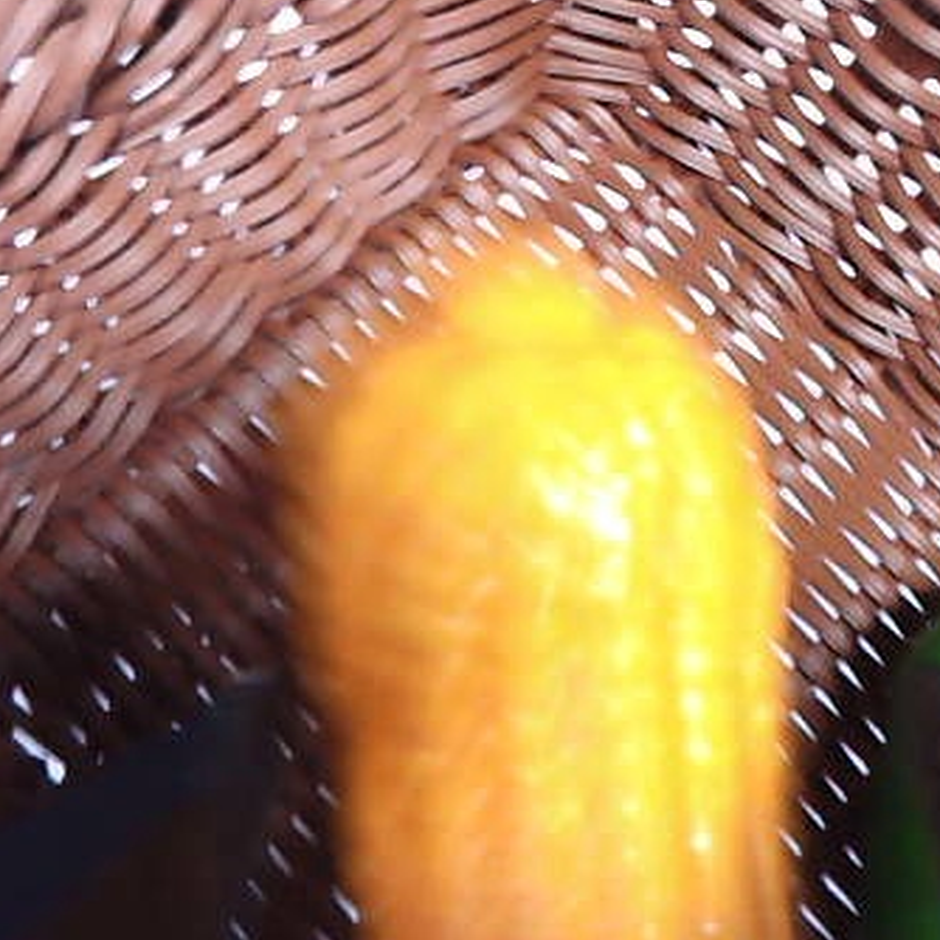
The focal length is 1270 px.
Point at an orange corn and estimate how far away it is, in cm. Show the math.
Pixel: (530, 533)
Edges: (316, 699), (780, 683)
Span in pixels = sqrt((780 - 316)^2 + (699 - 683)^2) = 464 px
True span: about 6.1 cm
Distance from the camera = focal length * true span / span in pixels = 1270 * 6.1 / 464 = 16.7 cm
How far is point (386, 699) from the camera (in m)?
0.157
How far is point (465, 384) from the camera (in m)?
0.163
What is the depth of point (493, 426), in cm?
16.0
